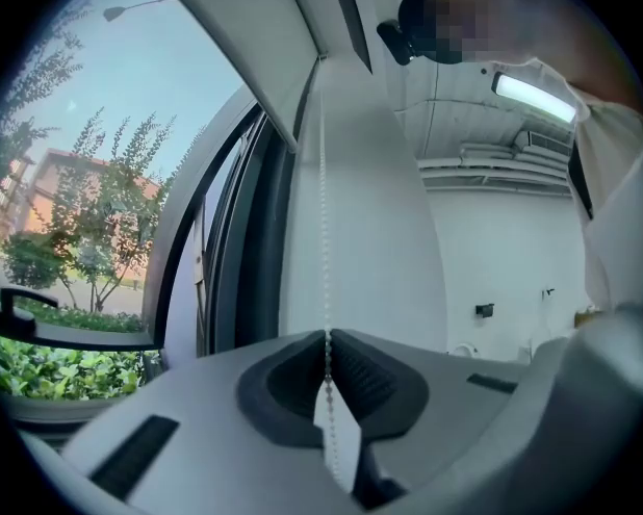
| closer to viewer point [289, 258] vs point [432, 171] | point [289, 258] |
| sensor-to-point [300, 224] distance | 25.9 centimeters |
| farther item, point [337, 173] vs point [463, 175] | point [463, 175] |
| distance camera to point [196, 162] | 26.9 centimeters |
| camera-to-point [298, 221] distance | 26.2 centimeters |
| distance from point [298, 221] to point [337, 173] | 11.3 centimeters |
